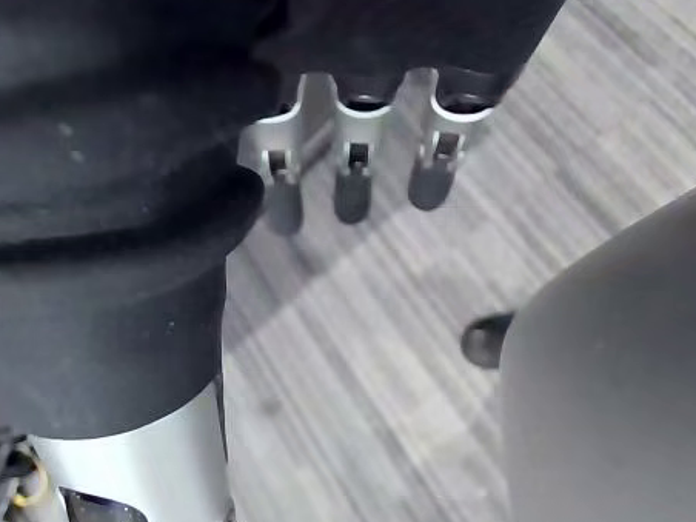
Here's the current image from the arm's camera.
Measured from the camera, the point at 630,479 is 13.5 cm away.
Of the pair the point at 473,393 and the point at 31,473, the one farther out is the point at 31,473.
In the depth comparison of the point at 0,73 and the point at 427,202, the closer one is the point at 0,73.
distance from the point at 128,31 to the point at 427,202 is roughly 12.7 cm
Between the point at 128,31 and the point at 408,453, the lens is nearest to the point at 128,31.
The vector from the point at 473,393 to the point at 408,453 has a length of 11.5 cm.
